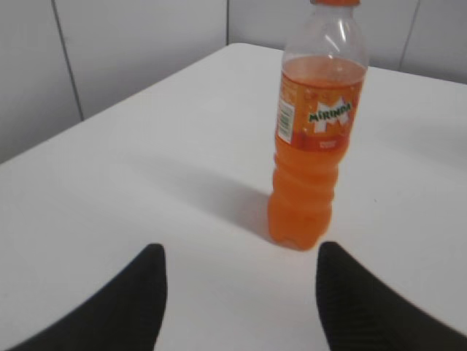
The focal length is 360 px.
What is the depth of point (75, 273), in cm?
30.2
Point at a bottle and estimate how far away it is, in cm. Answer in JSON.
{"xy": [325, 60], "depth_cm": 24.6}
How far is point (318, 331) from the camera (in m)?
0.26
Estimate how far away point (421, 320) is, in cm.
7.5
